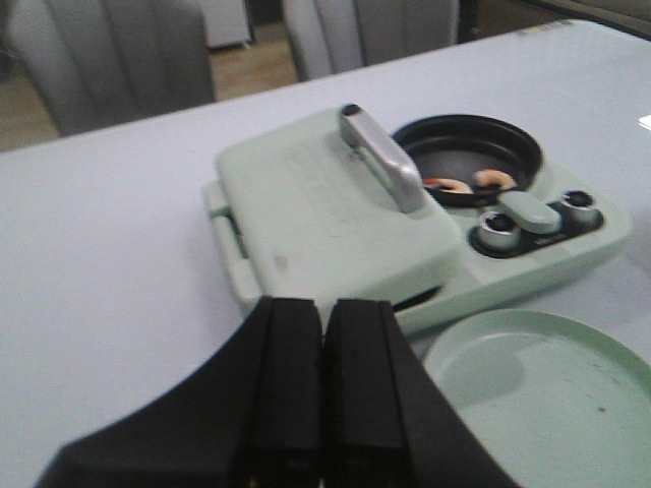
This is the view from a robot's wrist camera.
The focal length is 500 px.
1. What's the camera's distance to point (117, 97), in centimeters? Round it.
Somewhere near 151 cm.
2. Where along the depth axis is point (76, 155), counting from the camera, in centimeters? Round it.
It's about 78 cm away.
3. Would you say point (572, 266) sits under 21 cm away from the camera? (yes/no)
no
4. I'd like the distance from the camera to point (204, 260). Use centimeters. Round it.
I'd say 56 cm.
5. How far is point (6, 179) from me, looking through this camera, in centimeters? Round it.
74 cm or so.
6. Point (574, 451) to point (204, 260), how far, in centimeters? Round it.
~39 cm
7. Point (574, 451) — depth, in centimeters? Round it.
Somewhere near 36 cm.
